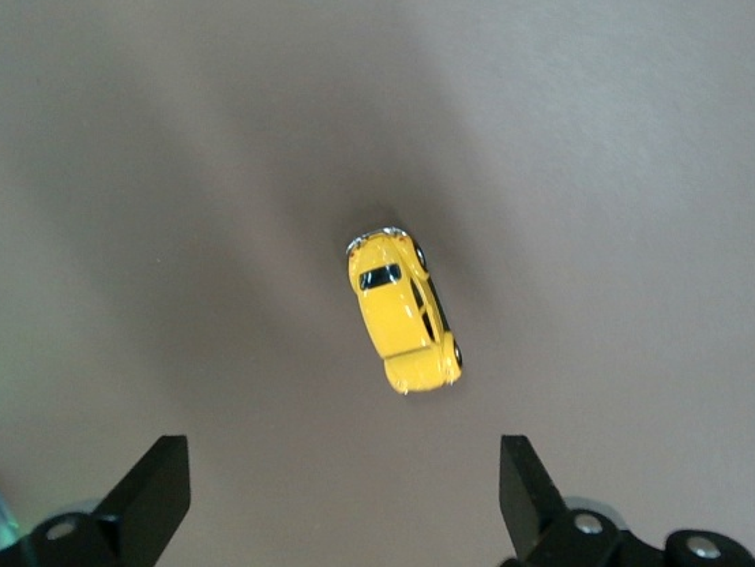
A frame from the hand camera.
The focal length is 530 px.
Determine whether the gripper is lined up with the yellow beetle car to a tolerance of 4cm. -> yes
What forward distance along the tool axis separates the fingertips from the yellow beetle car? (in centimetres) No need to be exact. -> 14cm ahead.
